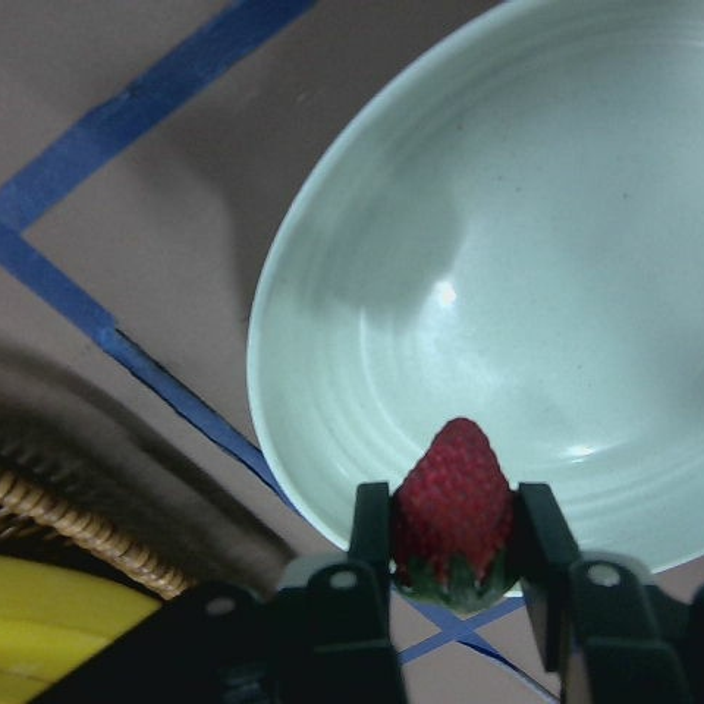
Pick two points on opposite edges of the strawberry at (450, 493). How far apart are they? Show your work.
Actual size ≈ 3.9 cm
Edge pixels: (448, 423), (454, 609)
Size in the image = sqrt((454 - 448)^2 + (609 - 423)^2) = 186 px
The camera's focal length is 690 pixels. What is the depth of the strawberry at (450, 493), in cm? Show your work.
Depth = focal length * actual size / size in the image = 690 * 3.9 / 186 = 14.5 cm
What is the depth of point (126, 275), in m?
0.172
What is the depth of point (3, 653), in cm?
18.2
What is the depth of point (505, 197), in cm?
16.8
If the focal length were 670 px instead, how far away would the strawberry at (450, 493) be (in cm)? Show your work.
Depth = focal length * actual size / size in the image = 670 * 3.9 / 186 = 14.0 cm
